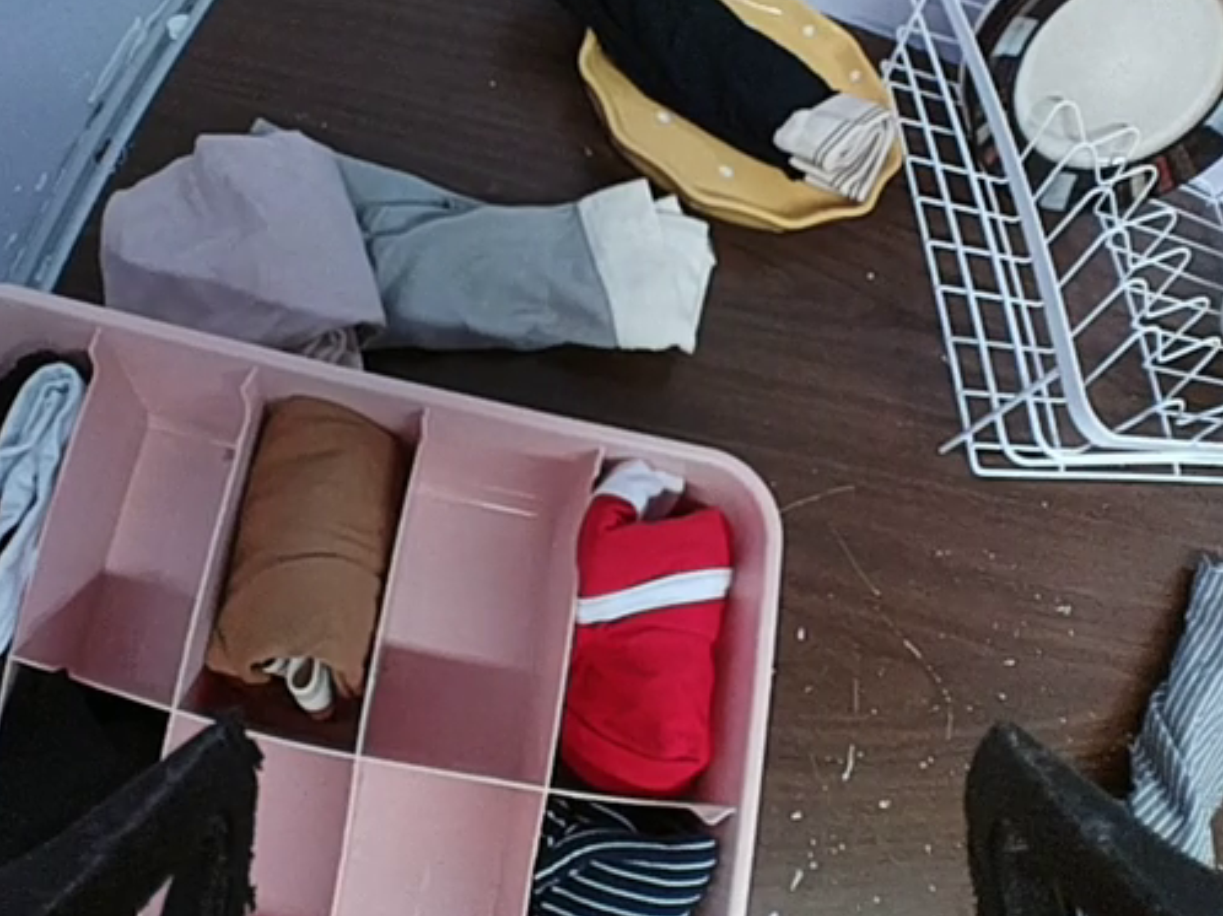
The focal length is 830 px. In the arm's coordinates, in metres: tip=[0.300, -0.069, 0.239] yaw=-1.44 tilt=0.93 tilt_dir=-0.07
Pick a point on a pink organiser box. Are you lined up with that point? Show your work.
Pink organiser box: at (403, 811)
Where the gripper would land if it went straight down: (468, 755)
Offset right in the image ≈ -0.024 m
Offset up in the image ≈ -0.024 m
Image right, in the arm's axes = (cos(yaw), sin(yaw)) = (cos(-1.44), sin(-1.44)) = (0.130, -0.991)
Image up, in the arm's axes = (-sin(yaw), cos(yaw)) = (0.991, 0.130)
Move = offset right × image right + offset up × image up = -0.024 × (0.130, -0.991) + (-0.024) × (0.991, 0.130) = (-0.027, 0.021) m
Target = tip + move = (0.300, -0.069) + (-0.027, 0.021) = (0.273, -0.048) m
Length of the move = √((-0.027)² + 0.021²) = 0.034 m
Lined up (within 0.02 m)? 0.034 ≥ 0.02, so no
